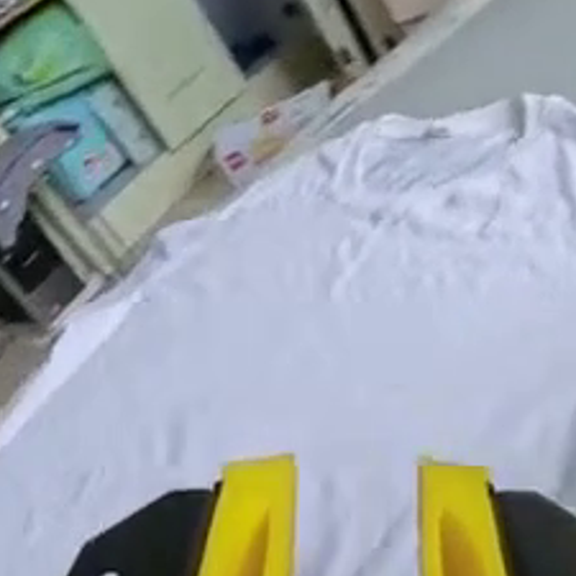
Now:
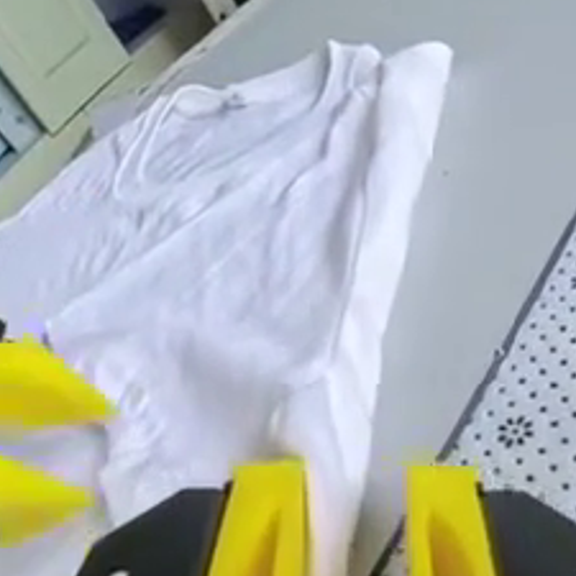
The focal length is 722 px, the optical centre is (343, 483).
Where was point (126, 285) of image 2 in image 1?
[382, 266]
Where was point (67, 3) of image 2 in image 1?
[190, 30]
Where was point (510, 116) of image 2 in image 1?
out of view
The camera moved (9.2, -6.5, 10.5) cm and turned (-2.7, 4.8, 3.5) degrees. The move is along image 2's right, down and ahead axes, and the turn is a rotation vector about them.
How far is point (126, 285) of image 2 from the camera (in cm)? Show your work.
Match in image 1: (382, 266)
Lens distortion: too large to triangulate
Depth by eye ≈ 36.8 cm
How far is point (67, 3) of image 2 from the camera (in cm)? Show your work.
Match in image 1: (190, 30)
Lens distortion: too large to triangulate
Depth by eye ≈ 201.9 cm
